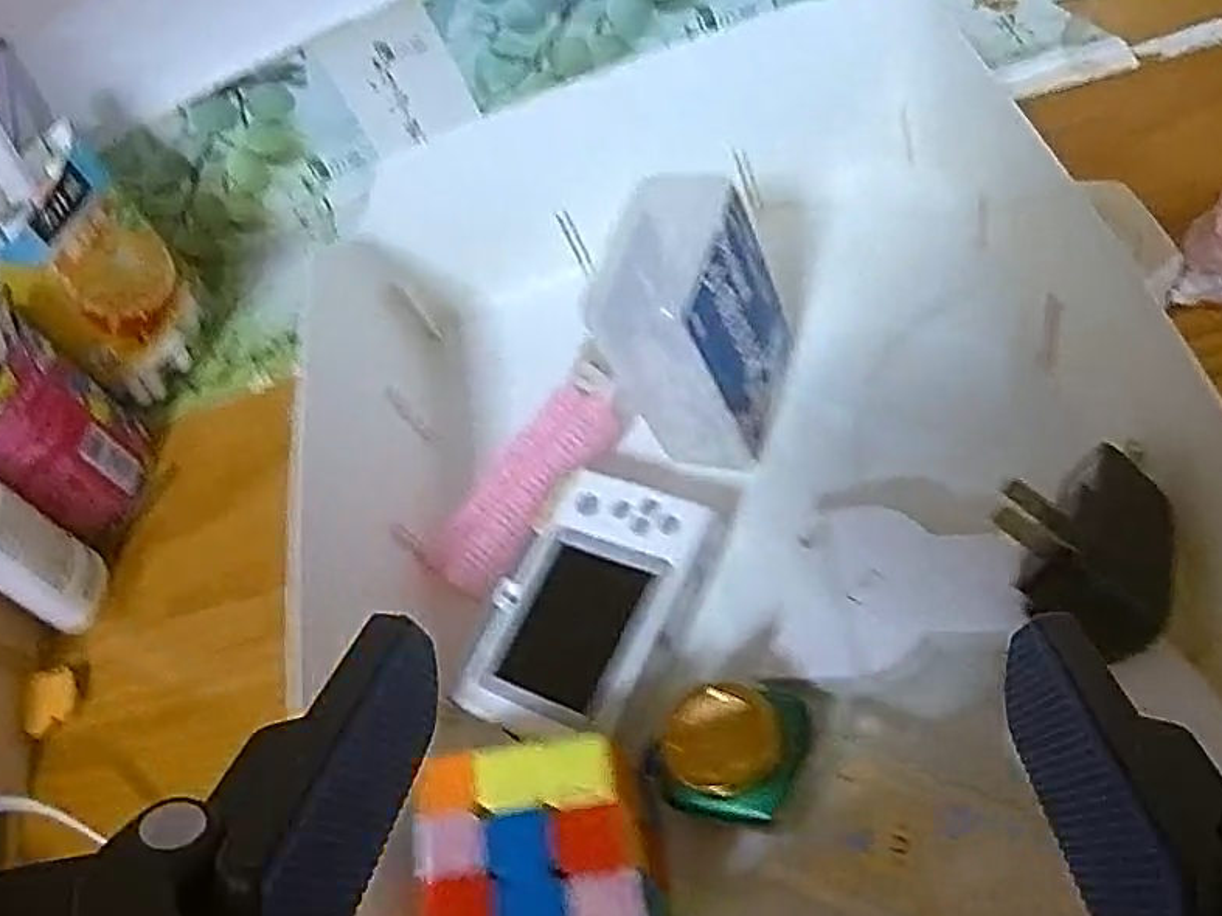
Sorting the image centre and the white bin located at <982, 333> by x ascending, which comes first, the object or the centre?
the centre
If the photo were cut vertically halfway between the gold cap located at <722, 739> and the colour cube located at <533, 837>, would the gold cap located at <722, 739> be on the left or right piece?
right
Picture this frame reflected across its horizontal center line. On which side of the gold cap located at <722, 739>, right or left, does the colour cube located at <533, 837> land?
left
